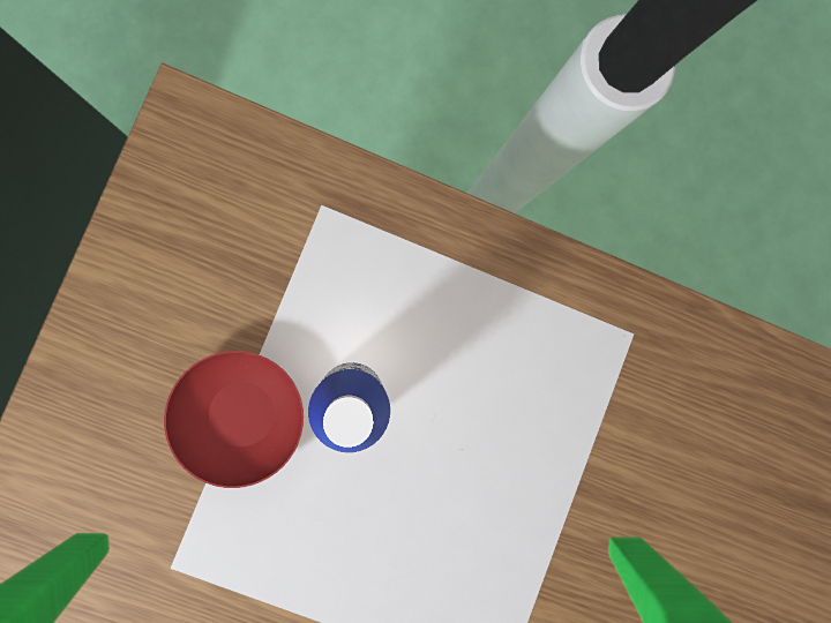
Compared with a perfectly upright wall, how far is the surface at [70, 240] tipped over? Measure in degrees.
Approximately 0 degrees.
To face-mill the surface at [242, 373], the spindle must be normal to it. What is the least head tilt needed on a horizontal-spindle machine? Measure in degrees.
Approximately 59 degrees.
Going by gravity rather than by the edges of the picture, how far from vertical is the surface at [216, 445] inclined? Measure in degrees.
Approximately 61 degrees.
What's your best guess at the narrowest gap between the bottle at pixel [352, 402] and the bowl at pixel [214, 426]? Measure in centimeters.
Approximately 1 cm.
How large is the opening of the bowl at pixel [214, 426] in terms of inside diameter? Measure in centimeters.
Approximately 11 cm.
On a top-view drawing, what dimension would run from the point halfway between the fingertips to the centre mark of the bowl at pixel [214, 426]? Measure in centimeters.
Approximately 10 cm.
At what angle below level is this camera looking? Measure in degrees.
Approximately 84 degrees.
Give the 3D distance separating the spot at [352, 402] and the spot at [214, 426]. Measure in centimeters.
Approximately 21 cm.
